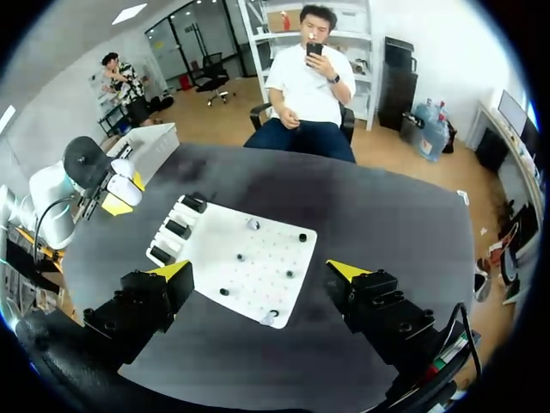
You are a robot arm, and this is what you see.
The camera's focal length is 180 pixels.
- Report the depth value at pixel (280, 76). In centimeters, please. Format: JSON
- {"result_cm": 89.6}
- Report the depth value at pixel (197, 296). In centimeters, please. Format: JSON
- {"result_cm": 25.1}
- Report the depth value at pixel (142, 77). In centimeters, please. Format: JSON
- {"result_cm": 268.8}
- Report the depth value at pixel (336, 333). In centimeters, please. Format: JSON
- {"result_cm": 18.6}
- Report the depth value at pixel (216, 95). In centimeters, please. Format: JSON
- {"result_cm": 273.3}
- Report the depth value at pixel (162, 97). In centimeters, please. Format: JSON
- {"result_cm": 327.9}
